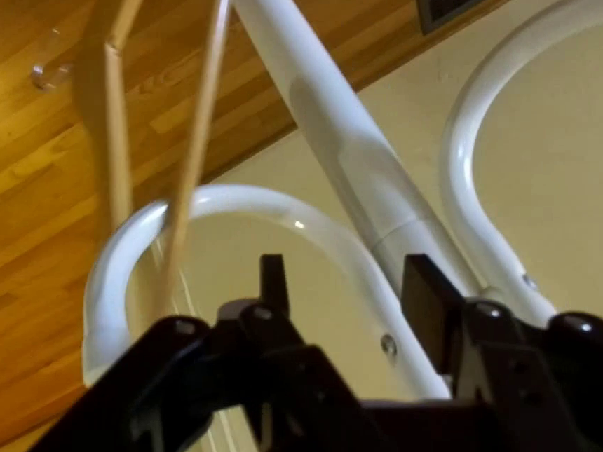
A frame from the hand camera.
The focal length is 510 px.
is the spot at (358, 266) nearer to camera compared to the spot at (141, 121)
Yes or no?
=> yes
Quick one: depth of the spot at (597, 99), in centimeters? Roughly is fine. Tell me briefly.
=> Roughly 118 cm.
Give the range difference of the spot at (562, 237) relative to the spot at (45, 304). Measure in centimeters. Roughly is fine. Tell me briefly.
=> Depth difference is -49 cm.
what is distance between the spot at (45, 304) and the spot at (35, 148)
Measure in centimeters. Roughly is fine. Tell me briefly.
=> They're about 66 cm apart.
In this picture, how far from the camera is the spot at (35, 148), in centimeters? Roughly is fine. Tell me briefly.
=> It's about 112 cm away.
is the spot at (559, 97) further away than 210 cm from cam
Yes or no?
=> no
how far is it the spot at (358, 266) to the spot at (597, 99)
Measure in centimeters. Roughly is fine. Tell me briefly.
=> Straight line: 119 cm.
